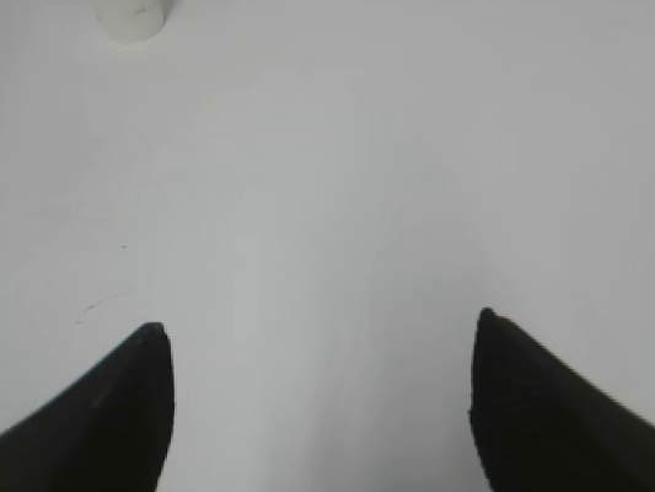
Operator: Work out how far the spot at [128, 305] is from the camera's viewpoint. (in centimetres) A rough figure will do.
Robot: 38 cm
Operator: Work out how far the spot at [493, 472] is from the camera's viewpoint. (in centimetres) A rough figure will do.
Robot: 11 cm
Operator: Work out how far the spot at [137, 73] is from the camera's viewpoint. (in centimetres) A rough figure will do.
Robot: 50 cm
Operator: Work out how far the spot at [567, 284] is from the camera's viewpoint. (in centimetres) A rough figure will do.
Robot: 37 cm
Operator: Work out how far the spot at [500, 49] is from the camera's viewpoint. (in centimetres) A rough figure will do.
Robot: 49 cm
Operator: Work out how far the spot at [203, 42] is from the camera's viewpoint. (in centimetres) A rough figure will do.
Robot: 51 cm
